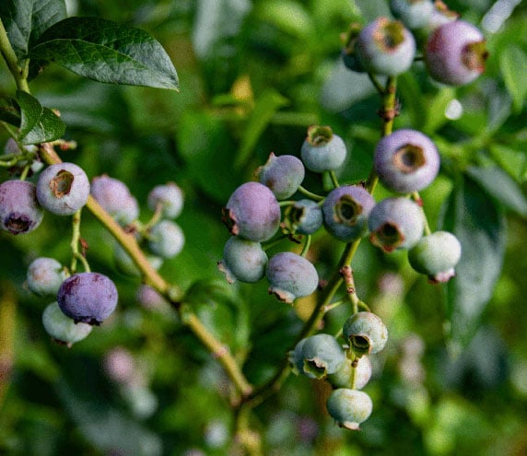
The ripe purple blueberry at (406, 161) — depth?
(A) 0.127 metres
(B) 0.191 metres
(C) 0.289 metres
B
What gripper opening do I need for the blueberry at (456, 53)? Give it in meters.
0.014 metres.
Give me the width of the ripe purple blueberry at (406, 161), please.
(A) 0.013 metres
(B) 0.027 metres
A
How wide is the unripe green berry at (436, 255), for grasping purposes? Give it in meters.
0.012 metres.
